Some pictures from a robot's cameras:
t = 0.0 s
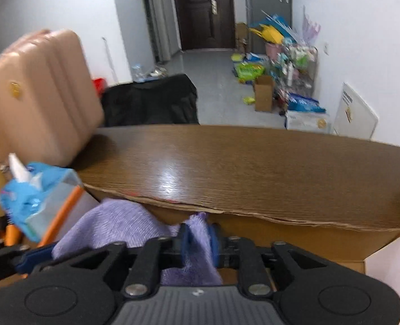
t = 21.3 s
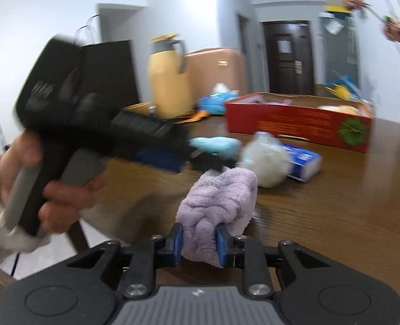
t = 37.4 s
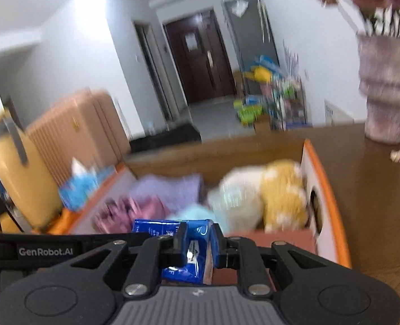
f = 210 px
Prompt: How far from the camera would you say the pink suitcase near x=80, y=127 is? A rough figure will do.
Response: Estimated at 45 centimeters.

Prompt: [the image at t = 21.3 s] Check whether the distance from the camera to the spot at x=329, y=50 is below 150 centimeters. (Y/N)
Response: N

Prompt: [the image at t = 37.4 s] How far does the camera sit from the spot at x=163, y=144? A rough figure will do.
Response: 119 centimeters, roughly.

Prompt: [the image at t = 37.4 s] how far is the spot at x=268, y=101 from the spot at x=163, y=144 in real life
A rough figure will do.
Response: Estimated: 168 centimeters.

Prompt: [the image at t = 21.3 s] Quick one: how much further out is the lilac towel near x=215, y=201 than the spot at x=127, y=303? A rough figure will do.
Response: The gap is 10 centimeters.

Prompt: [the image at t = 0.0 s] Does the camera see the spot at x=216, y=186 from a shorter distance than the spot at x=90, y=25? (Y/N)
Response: Y

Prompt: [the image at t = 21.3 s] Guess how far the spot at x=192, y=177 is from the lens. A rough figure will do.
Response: Approximately 30 centimeters.

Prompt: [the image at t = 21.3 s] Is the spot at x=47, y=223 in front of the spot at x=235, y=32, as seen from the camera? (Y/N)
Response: Y

